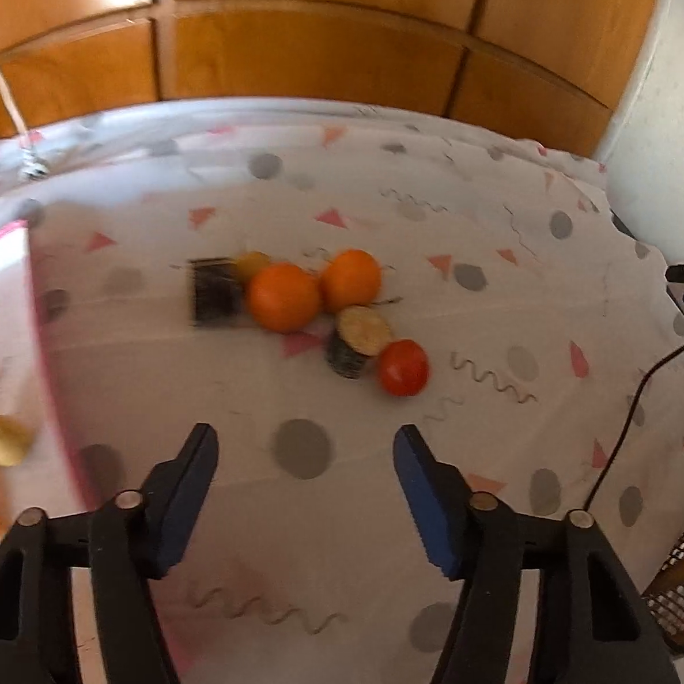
depth of the small yellow fruit @ (248, 264) (cm) = 20.5
the small red fruit @ (401, 362)_width (cm) = 2.8
distance from the small red fruit @ (401, 362) to the small yellow fruit @ (248, 264) (cm) = 10.4
sensor-to-small red fruit @ (401, 362) distance (cm) = 17.9
